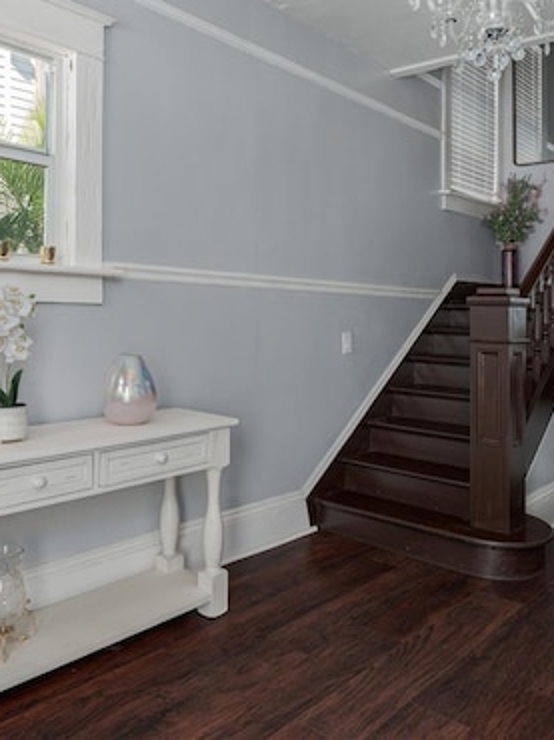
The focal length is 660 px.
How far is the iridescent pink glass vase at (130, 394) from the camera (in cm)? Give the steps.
Opposite edges: (130, 353), (130, 426)
True span ≈ 28.5 cm
Apparent span = 426 − 353 = 73 px
Depth = focal length × true span / apparent span = 660 × 28.5 / 73 = 257.7 cm
